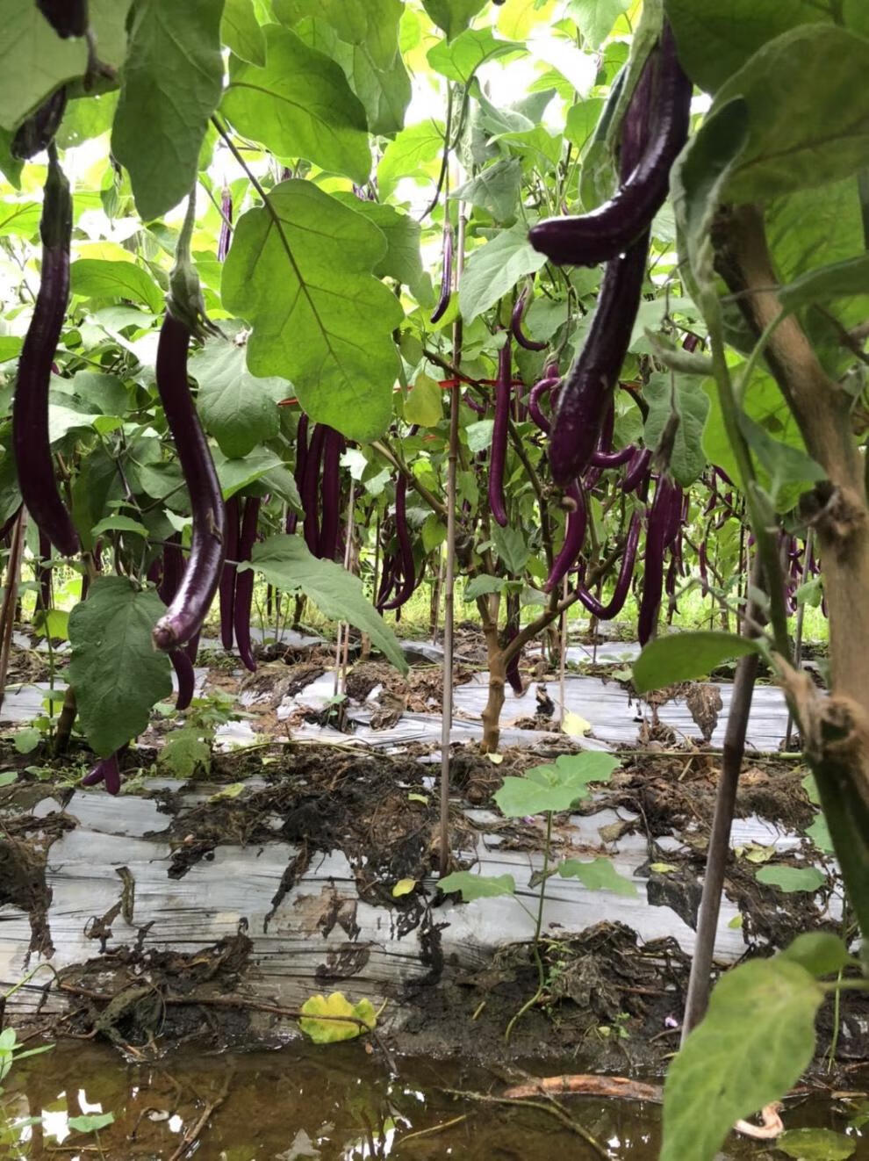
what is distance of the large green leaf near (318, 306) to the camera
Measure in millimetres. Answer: 921 millimetres
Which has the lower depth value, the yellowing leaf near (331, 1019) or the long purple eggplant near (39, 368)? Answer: the long purple eggplant
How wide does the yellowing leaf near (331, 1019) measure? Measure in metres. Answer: 0.070 metres
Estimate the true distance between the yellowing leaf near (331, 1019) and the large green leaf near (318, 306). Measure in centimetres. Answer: 107.6 centimetres
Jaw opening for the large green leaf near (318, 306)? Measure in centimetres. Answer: 11.3 centimetres
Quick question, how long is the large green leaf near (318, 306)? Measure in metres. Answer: 0.223 metres
